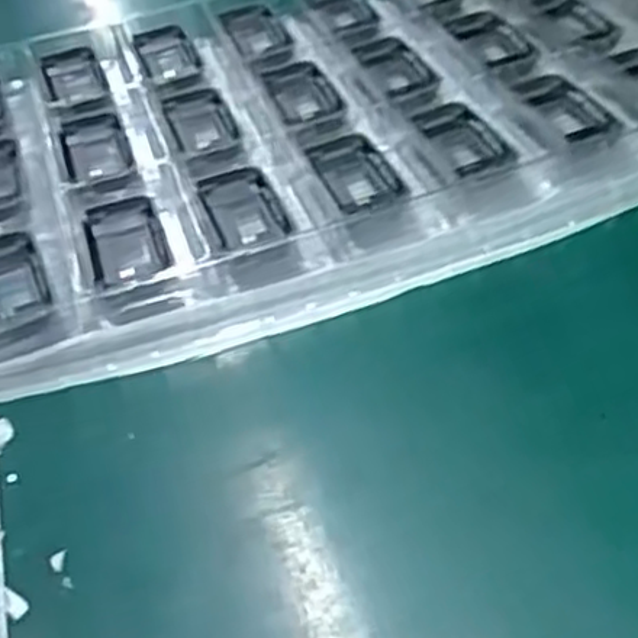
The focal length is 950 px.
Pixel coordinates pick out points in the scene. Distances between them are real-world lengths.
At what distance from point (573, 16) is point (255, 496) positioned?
0.391m

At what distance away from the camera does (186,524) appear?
36.3cm

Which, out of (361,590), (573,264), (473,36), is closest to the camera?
(361,590)

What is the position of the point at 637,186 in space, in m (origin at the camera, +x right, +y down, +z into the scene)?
(0.159, -0.066, 0.465)

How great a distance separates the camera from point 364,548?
34.0cm

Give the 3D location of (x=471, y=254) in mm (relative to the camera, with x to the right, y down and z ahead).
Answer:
(74, -31, 454)

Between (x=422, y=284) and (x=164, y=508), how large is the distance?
156 mm

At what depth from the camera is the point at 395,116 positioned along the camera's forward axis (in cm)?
52.8

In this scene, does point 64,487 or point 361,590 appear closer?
point 361,590

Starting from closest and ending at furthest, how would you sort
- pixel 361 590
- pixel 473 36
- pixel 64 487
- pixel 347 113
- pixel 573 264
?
pixel 361 590, pixel 64 487, pixel 573 264, pixel 347 113, pixel 473 36

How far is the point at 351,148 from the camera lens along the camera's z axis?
1.675 ft

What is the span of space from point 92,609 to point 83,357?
0.410ft

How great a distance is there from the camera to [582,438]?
1.186 ft

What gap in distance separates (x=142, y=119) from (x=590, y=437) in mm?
345

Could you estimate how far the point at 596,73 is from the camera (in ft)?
1.771

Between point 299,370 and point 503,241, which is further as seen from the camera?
point 503,241

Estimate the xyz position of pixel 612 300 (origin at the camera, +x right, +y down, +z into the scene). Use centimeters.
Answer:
(13.0, -0.8, 41.6)

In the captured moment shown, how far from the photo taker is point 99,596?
0.346m

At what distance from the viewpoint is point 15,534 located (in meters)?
0.369

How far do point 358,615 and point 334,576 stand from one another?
0.056ft

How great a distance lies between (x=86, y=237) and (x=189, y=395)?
123 mm

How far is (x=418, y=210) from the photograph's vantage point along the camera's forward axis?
0.464 meters

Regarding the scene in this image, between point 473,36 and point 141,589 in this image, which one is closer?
point 141,589
